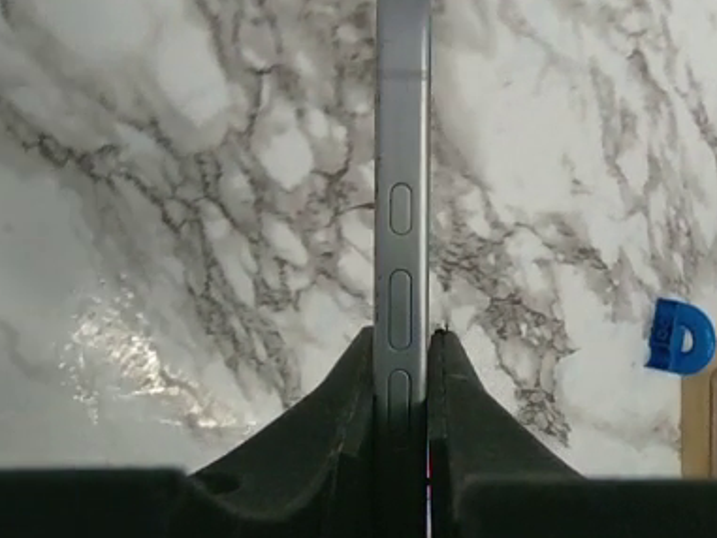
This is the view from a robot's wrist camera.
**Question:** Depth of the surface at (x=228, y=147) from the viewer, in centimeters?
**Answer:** It's roughly 25.4 centimeters from the lens.

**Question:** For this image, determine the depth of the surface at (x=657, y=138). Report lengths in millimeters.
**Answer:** About 452 millimeters.

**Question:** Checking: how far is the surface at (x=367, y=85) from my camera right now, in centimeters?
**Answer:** The camera is 29.0 centimeters from the surface at (x=367, y=85).

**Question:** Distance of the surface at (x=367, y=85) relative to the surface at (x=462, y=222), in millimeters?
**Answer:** About 82 millimeters, straight-line.

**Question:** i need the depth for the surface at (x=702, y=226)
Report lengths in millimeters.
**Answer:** The surface at (x=702, y=226) sits about 513 millimeters away.

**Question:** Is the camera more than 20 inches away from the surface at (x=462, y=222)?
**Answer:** no

